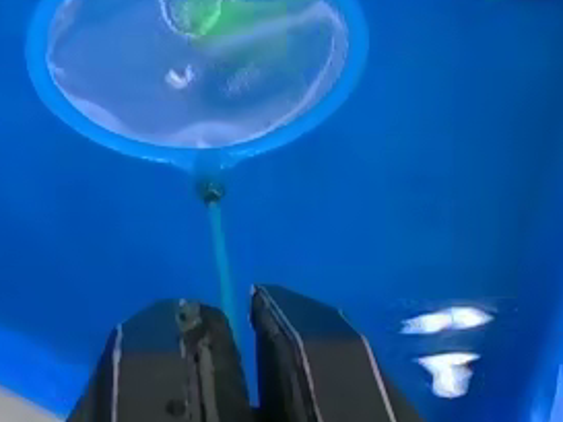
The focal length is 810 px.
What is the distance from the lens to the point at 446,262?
0.201m

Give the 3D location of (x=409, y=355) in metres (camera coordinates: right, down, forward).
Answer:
(0.030, 0.034, 0.191)

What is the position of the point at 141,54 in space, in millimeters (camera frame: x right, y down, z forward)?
(-34, -37, 196)

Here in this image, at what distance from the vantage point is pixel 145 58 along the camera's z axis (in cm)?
19.5

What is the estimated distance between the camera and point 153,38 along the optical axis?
0.646ft

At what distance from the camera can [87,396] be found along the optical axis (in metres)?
0.070

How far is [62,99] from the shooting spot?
19.1 centimetres

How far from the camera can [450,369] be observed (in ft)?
0.620

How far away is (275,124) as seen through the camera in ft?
0.613

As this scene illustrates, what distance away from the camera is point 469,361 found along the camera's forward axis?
0.190m

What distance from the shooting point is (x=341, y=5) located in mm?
186

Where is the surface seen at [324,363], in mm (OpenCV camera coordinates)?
(4, 14, 72)
